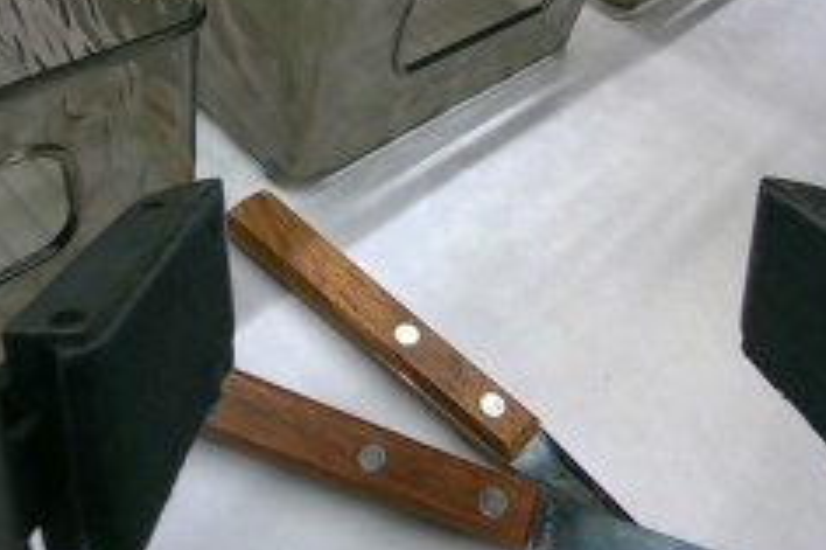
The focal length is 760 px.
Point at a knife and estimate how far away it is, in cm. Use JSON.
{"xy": [274, 232], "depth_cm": 20.3}
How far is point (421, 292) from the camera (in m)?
0.211
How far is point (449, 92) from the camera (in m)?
0.260
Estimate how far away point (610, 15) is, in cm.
34.3
